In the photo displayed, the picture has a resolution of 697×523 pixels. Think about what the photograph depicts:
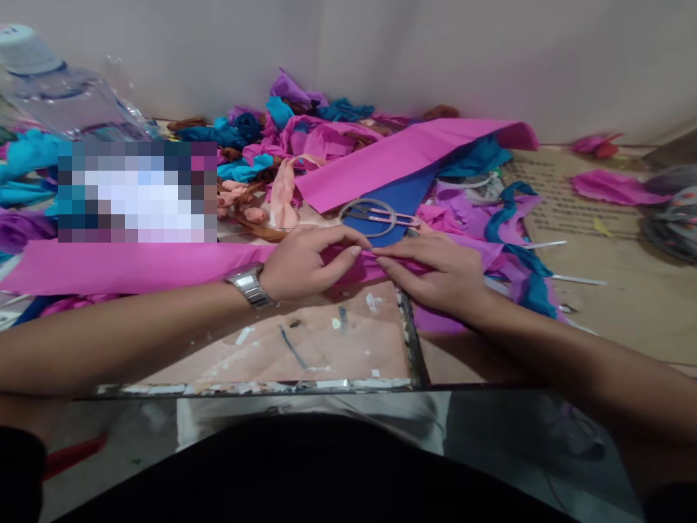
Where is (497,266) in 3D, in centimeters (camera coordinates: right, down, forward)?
(19.9, 0.9, 34.4)

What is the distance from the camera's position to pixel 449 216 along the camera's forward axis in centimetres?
38.4

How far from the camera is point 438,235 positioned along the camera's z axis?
0.300 meters

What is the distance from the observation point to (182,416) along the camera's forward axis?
0.371 m

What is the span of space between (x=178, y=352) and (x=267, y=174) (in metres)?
0.355

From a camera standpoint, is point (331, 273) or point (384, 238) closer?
point (331, 273)

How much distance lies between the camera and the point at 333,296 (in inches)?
11.85

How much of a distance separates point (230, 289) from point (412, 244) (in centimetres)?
19.8

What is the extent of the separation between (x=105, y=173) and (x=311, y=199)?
232 millimetres

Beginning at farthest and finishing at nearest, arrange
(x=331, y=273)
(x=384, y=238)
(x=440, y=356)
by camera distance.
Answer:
(x=384, y=238) → (x=440, y=356) → (x=331, y=273)

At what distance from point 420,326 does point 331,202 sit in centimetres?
25.9

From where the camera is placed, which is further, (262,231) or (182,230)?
(262,231)

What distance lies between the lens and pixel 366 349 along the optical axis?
27.6 centimetres

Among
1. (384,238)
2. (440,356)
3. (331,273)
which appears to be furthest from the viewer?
(384,238)

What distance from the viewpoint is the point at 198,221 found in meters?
0.250

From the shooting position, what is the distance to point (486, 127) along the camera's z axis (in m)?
0.387

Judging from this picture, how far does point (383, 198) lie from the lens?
1.210ft

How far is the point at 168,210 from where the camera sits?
225 mm

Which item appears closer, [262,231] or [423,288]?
[423,288]

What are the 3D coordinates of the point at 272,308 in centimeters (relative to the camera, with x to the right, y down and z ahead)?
(-9.6, 7.8, 27.5)

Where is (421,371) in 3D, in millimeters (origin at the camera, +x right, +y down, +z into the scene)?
(82, 168, 277)

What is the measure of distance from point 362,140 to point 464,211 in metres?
0.222

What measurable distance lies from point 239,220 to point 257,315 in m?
0.182
